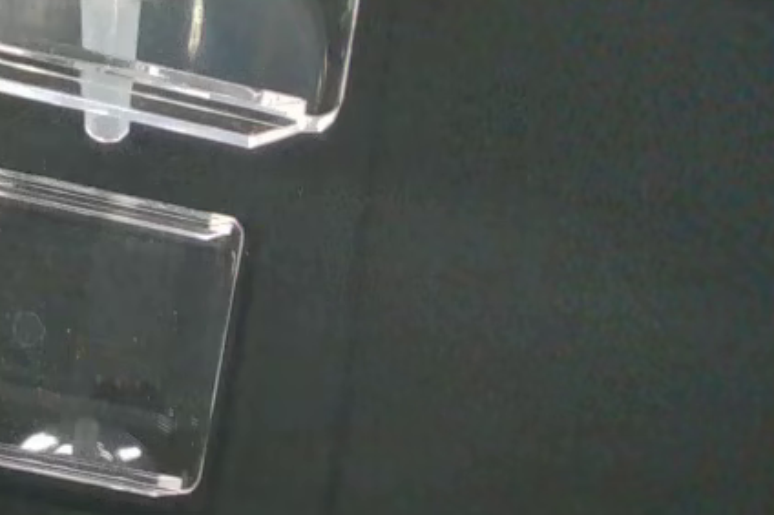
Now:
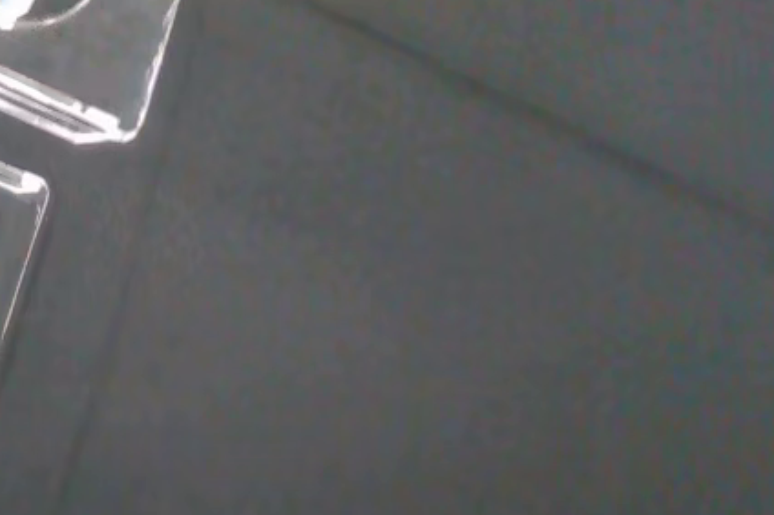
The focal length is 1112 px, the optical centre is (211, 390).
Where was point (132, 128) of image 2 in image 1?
[328, 109]
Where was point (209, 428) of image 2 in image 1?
[485, 486]
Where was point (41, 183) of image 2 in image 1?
[232, 223]
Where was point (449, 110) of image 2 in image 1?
[726, 33]
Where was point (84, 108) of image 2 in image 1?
[259, 95]
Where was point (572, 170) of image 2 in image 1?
out of view
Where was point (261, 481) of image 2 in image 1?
out of view
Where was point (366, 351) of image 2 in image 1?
[674, 355]
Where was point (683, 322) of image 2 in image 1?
out of view
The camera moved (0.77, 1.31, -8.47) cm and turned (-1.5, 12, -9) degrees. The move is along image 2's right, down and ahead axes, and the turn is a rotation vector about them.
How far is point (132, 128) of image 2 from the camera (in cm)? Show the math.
Match in image 1: (328, 109)
Lens distortion: small
Without the rotation = (328, 109) rotated by (1.5, -12, 9) degrees = (140, 83)
Parallax in y = 83 - 128 = -45 px
Pixels from centre = 83 - 390 = -307 px
Depth = (focal length × move down - pixels from centre × move ahead) / parallax = (1112 × 1.31 - (-307) × (-8.47)) / (-45) = (1456.72 - 2600.29) / (-45) = -1143.57 / (-45) = 25.4 cm
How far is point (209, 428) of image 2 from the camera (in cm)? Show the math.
Match in image 1: (485, 486)
Lens distortion: small
Without the rotation = (485, 486) rotated by (1.5, -12, 9) degrees = (232, 477)
Parallax in y = 477 - 428 = 49 px
Pixels from centre = 477 - 390 = 87 px
Depth = (focal length × move down - pixels from centre × move ahead) / parallax = (1112 × 1.31 - 87 × (-8.47)) / 49 = (1456.72 - (-736.89)) / 49 = 2193.61 / 49 = 44.8 cm
